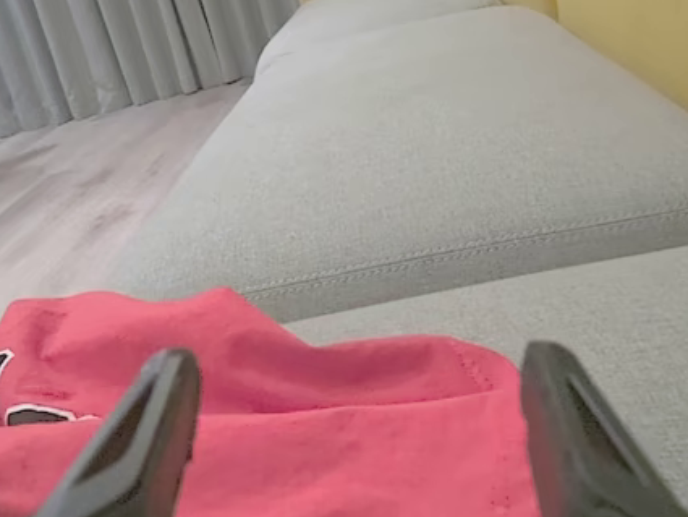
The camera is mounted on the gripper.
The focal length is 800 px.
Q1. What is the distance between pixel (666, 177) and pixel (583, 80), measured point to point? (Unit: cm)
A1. approx. 27.8 cm

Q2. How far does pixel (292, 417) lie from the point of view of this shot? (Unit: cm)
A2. approx. 26.9 cm

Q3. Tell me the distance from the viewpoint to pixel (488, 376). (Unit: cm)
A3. approx. 29.9 cm

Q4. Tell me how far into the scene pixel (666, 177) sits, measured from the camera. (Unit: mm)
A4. approx. 593 mm

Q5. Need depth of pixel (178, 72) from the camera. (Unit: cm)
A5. approx. 369.5 cm

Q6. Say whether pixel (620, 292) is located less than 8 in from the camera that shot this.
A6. no

